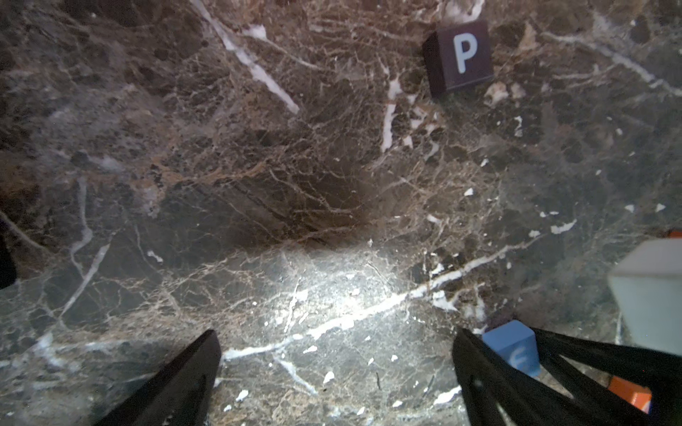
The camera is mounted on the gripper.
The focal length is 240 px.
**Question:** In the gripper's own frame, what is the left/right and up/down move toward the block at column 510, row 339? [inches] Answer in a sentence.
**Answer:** Go 4.6 in to the right and 2.3 in down.

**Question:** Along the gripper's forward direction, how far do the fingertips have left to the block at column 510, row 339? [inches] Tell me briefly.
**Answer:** 1.7 in forward.

